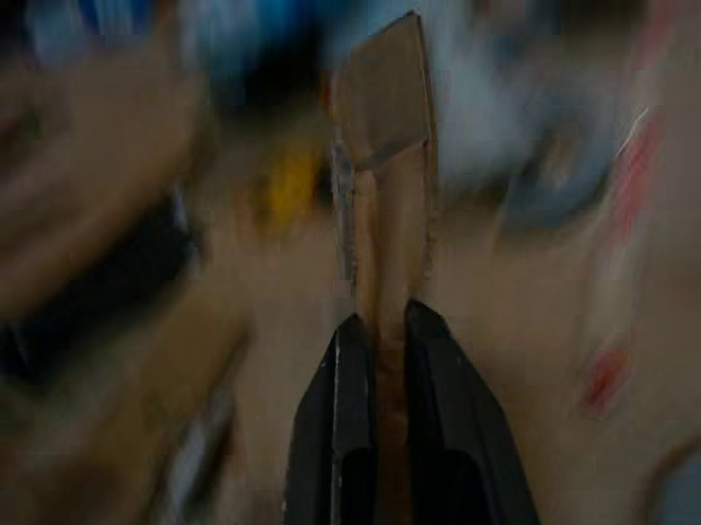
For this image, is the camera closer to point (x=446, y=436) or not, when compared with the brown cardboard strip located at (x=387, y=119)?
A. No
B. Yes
B
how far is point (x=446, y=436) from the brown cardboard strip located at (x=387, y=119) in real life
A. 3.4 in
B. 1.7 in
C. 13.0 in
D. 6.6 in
A
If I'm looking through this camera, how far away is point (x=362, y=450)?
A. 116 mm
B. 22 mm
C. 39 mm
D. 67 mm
D
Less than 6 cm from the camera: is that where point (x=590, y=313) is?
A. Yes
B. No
B
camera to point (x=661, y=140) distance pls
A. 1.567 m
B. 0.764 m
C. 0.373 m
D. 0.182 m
D
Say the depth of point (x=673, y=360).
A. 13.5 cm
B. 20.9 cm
A
